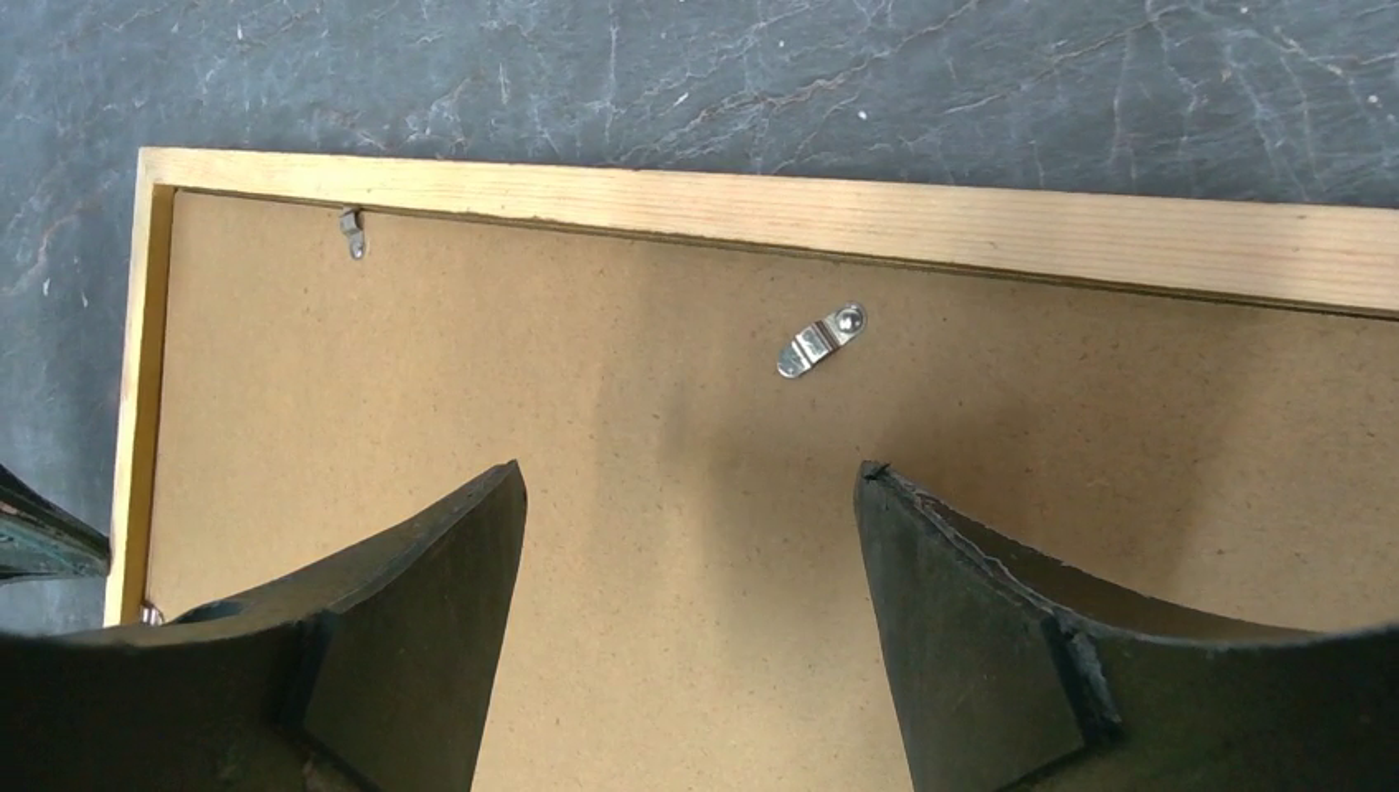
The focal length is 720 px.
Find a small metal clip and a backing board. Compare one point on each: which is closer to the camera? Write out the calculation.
Small metal clip: at (829, 334), depth ~ 16.5 cm
Backing board: at (1163, 433), depth ~ 13.5 cm
Comparison: 13.5 < 16.5
Closer: backing board
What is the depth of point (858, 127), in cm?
16.6
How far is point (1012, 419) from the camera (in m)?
0.147
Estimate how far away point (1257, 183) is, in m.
0.130
